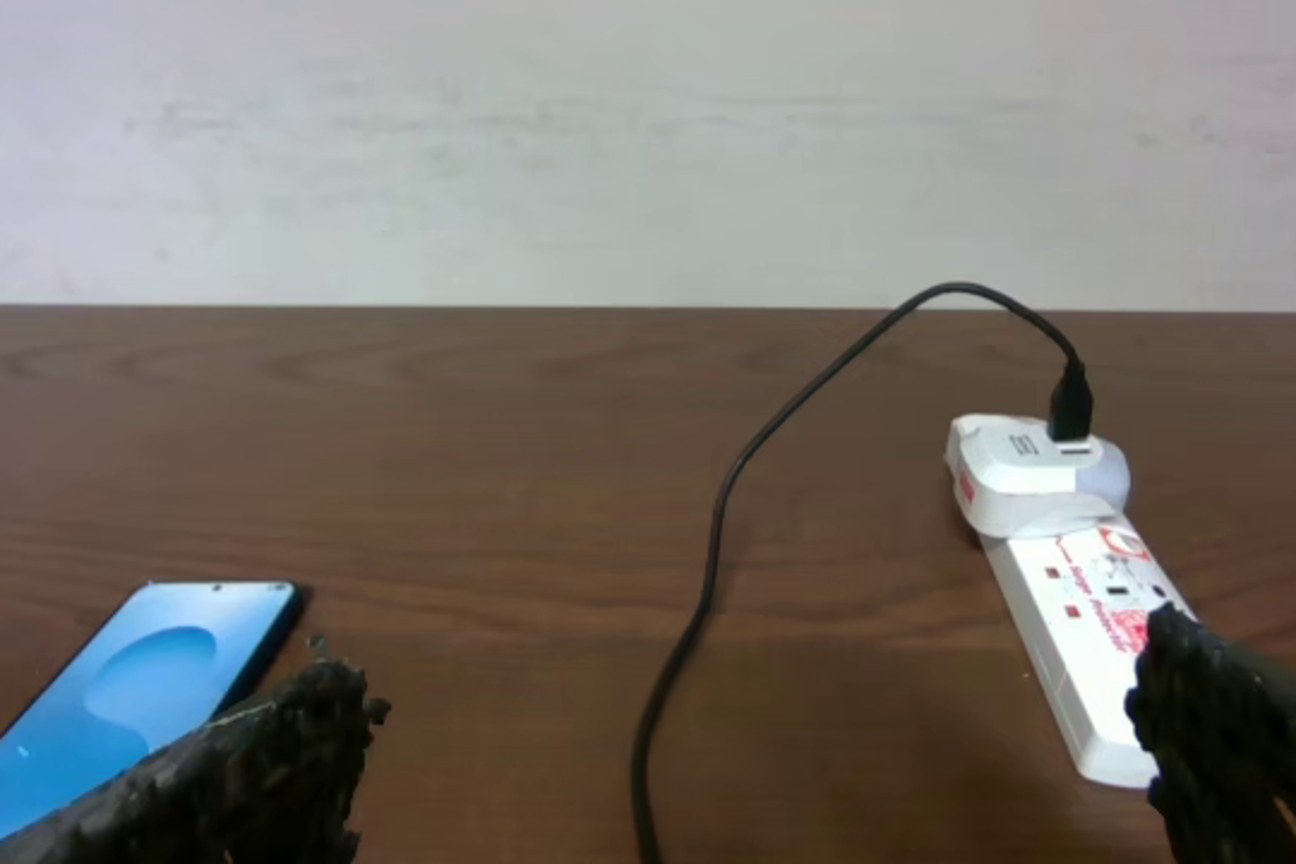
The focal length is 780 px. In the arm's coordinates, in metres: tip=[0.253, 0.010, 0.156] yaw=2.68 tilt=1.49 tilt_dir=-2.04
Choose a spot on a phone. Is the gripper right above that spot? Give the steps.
Phone: pixel (181, 651)
Going straight down, the gripper lands: below the picture
Error right in the picture ≈ -0.213 m
Error up in the picture ≈ 0.159 m
Picture right, in the arm's axes = (cos(yaw), sin(yaw)) = (cos(2.68), sin(2.68)) = (-0.895, 0.445)
Picture up, in the arm's axes = (-sin(yaw), cos(yaw)) = (-0.445, -0.895)
Move = error right × picture right + error up × picture up = -0.213 × (-0.895, 0.445) + 0.159 × (-0.445, -0.895) = (0.120, -0.237) m
Goal = tip + move = (0.253, 0.010) + (0.120, -0.237) = (0.373, -0.227) m
Distance to move = √(0.120² + (-0.237)²) = 0.266 m
Lined up (within 0.02 m)? 0.266 ≥ 0.02, so no
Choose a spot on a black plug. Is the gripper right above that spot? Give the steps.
Black plug: pixel (1071, 406)
Going straight down, the gripper lands: below the picture
Error right in the picture ≈ 0.151 m
Error up in the picture ≈ 0.230 m
Picture right, in the arm's axes = (cos(yaw), sin(yaw)) = (cos(2.68), sin(2.68)) = (-0.895, 0.445)
Picture up, in the arm's axes = (-sin(yaw), cos(yaw)) = (-0.445, -0.895)
Move = error right × picture right + error up × picture up = 0.151 × (-0.895, 0.445) + 0.230 × (-0.445, -0.895) = (-0.237, -0.139) m
Goal = tip + move = (0.253, 0.010) + (-0.237, -0.139) = (0.016, -0.129) m
Distance to move = √((-0.237)² + (-0.139)²) = 0.275 m
Lined up (within 0.02 m)? 0.275 ≥ 0.02, so no
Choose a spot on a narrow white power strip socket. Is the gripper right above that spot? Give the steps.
Narrow white power strip socket: pixel (1040, 488)
Going straight down, the gripper lands: below the picture
Error right in the picture ≈ 0.135 m
Error up in the picture ≈ 0.208 m
Picture right, in the arm's axes = (cos(yaw), sin(yaw)) = (cos(2.68), sin(2.68)) = (-0.895, 0.445)
Picture up, in the arm's axes = (-sin(yaw), cos(yaw)) = (-0.445, -0.895)
Move = error right × picture right + error up × picture up = 0.135 × (-0.895, 0.445) + 0.208 × (-0.445, -0.895) = (-0.213, -0.126) m
Goal = tip + move = (0.253, 0.010) + (-0.213, -0.126) = (0.040, -0.116) m
Distance to move = √((-0.213)² + (-0.126)²) = 0.247 m
Lined up (within 0.02 m)? 0.247 ≥ 0.02, so no
